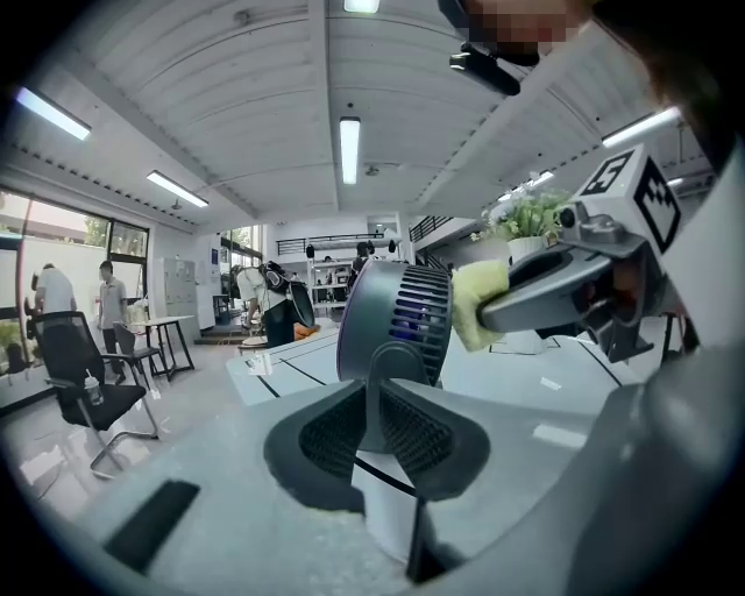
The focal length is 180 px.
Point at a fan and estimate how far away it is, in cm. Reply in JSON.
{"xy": [396, 321], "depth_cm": 13.1}
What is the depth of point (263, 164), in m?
2.01
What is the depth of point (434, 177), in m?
2.85
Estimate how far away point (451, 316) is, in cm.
12.7
